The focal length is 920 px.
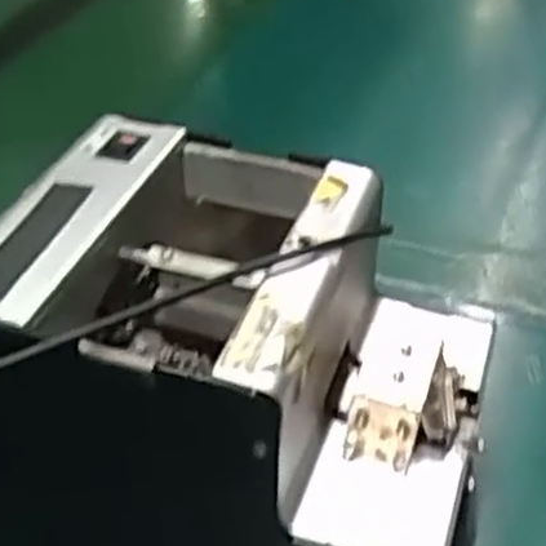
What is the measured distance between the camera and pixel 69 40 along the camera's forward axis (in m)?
0.930

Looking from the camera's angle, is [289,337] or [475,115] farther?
[475,115]

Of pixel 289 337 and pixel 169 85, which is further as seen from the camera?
pixel 169 85

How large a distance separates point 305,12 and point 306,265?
1.036 m

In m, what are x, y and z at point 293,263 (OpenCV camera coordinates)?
(0.007, -0.003, 0.314)

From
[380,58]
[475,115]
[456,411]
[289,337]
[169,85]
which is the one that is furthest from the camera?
[475,115]

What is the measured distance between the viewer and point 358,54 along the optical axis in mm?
1421

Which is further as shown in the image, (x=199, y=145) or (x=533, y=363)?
(x=533, y=363)

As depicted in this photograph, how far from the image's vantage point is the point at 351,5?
1.301 metres

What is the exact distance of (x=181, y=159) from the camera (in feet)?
1.248

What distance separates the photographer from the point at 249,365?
280 mm

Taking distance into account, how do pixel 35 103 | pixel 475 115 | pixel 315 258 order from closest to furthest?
1. pixel 315 258
2. pixel 35 103
3. pixel 475 115

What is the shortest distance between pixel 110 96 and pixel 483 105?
881 mm

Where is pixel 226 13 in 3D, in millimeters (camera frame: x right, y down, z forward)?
(-63, -349, 1223)

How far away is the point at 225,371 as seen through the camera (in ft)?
0.916

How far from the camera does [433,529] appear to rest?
31.6 cm

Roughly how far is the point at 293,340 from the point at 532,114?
1.681 meters

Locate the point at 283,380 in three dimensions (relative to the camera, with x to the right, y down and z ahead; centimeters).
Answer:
(0.3, 3.2, 28.0)

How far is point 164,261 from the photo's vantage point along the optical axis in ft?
1.106

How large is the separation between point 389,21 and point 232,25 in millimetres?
294

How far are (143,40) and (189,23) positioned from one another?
83 mm

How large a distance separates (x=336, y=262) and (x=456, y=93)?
1415 mm

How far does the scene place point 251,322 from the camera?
29.4 centimetres
